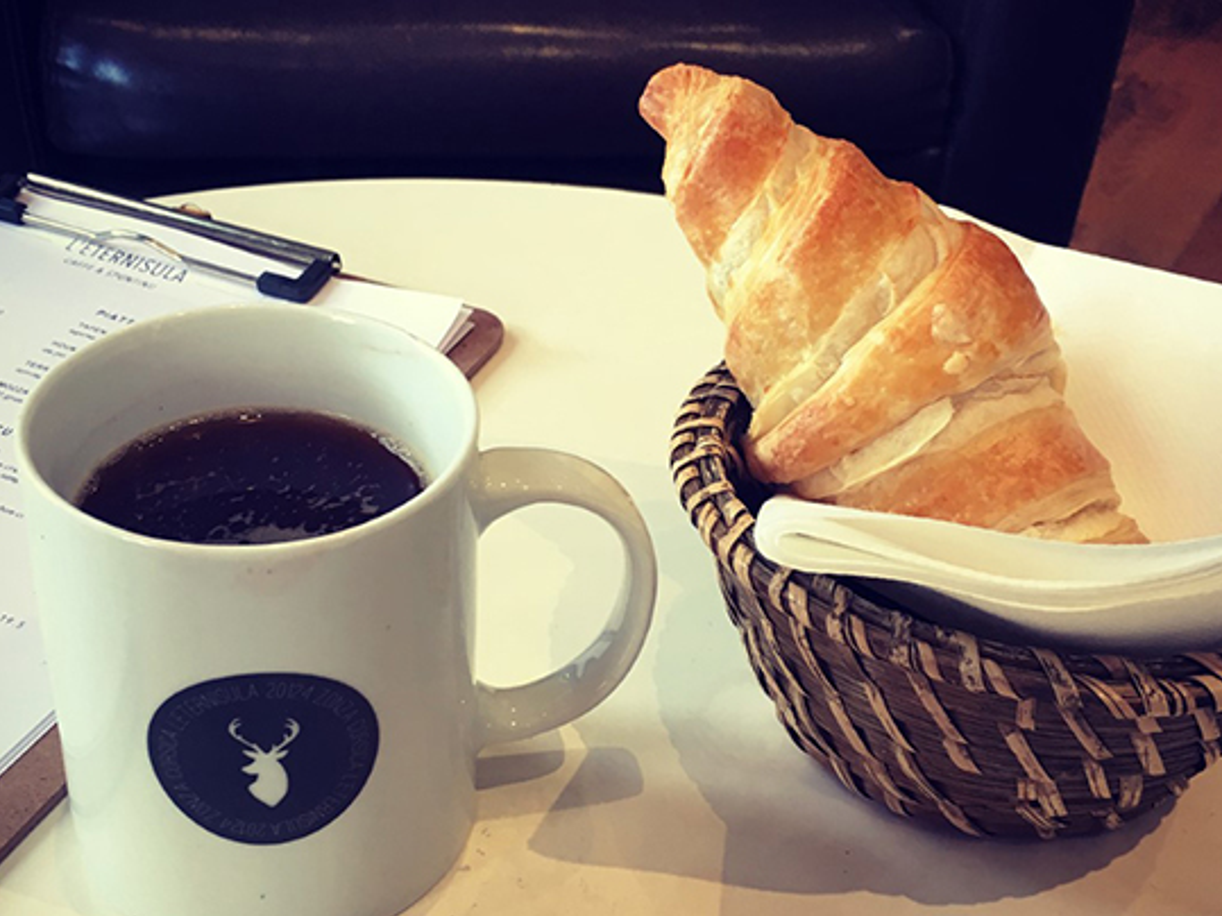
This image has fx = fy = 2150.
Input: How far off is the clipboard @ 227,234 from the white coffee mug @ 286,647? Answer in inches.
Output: ~10.8 inches
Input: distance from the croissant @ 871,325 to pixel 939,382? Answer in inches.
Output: ~0.9 inches
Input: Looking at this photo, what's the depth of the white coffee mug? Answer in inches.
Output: ~15.3 inches
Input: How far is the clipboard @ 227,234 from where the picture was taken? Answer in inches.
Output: ~25.0 inches
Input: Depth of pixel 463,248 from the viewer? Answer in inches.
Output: ~26.9 inches
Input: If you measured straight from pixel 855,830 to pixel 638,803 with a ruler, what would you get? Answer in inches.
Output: ~1.9 inches
